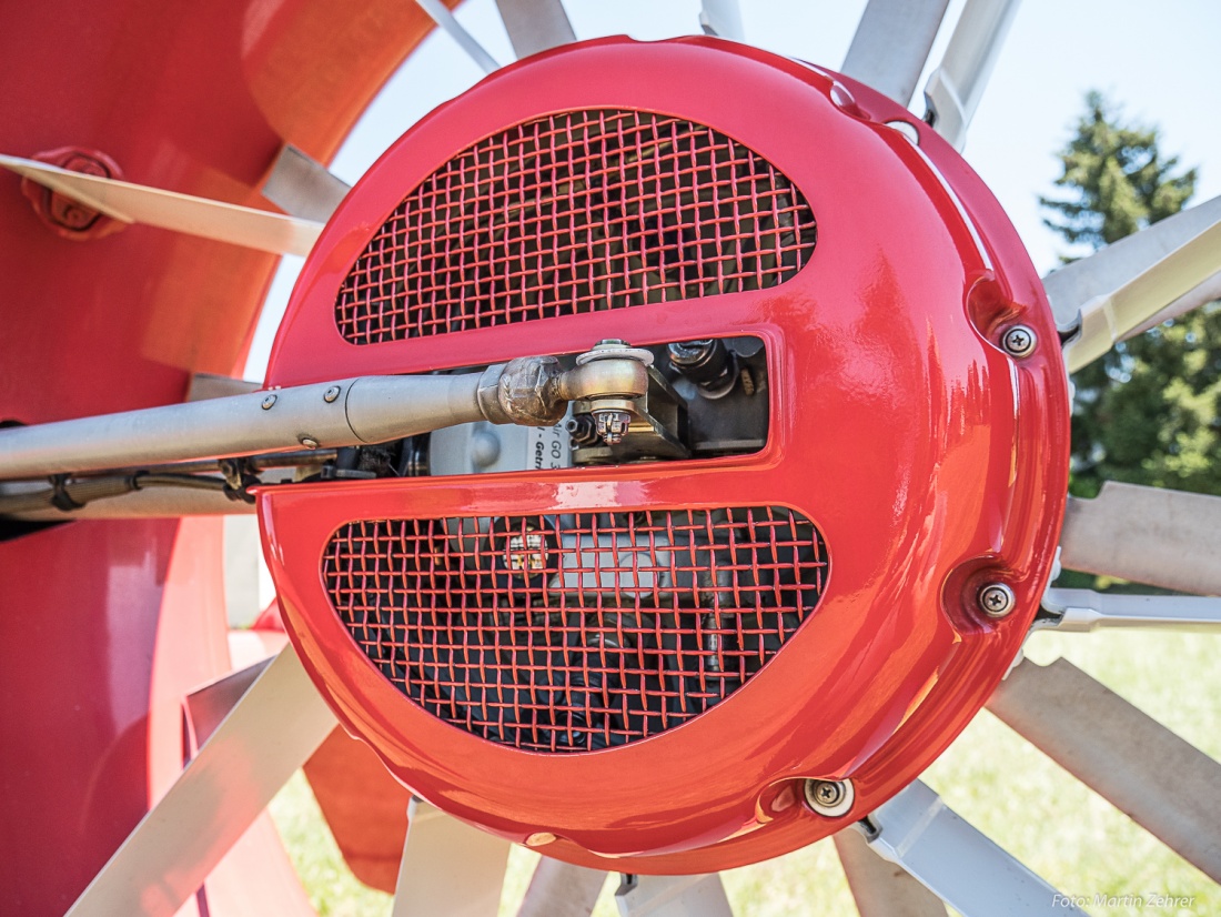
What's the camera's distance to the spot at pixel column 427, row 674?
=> That's 28.4 inches.
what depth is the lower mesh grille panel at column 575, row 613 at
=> Approximately 26.8 inches.
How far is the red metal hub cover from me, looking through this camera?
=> That's 25.2 inches.
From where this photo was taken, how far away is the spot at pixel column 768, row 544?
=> About 24.9 inches.
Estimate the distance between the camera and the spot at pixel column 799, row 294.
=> Roughly 25.4 inches.
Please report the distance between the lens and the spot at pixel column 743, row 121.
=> Maybe 26.9 inches.
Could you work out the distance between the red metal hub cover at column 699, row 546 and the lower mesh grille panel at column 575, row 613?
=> Best guess: 3.1 inches.
